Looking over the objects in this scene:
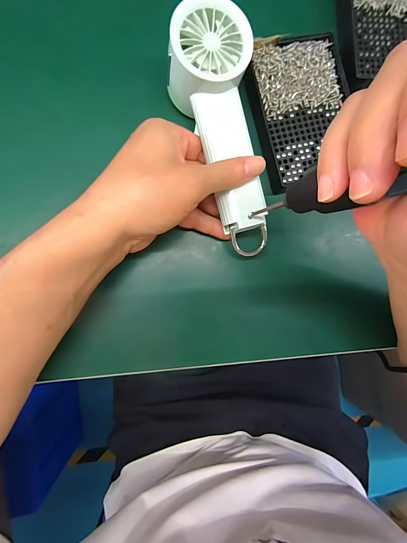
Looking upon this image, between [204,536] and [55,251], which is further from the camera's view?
[204,536]

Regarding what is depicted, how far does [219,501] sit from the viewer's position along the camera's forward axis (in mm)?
276

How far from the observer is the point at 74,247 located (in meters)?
0.171

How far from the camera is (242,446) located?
35.8cm

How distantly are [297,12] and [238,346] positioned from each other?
344 mm

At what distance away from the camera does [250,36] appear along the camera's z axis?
7.93 inches

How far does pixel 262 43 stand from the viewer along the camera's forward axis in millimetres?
248

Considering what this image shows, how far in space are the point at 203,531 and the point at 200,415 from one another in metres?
0.158

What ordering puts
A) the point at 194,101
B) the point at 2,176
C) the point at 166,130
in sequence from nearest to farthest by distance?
the point at 166,130 < the point at 194,101 < the point at 2,176

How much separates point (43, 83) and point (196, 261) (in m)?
0.249

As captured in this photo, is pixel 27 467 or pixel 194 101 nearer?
pixel 194 101

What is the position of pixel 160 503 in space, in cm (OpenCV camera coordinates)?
(-4.1, 22.0, 26.7)

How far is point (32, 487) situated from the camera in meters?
0.673

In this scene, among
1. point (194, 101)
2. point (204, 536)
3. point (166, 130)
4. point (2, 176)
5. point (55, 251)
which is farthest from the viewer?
point (2, 176)

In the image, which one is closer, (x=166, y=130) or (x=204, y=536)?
(x=166, y=130)

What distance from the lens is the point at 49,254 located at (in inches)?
6.66

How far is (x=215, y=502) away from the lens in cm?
27.5

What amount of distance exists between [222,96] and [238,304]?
18.6cm

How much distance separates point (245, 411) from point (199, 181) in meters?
0.343

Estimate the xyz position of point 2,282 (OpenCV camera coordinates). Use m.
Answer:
(-0.123, 0.007, 0.169)

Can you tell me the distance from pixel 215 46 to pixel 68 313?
0.227m

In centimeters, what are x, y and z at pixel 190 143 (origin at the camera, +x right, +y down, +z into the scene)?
(-1.1, -10.4, 21.8)

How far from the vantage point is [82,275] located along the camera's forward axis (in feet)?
0.610
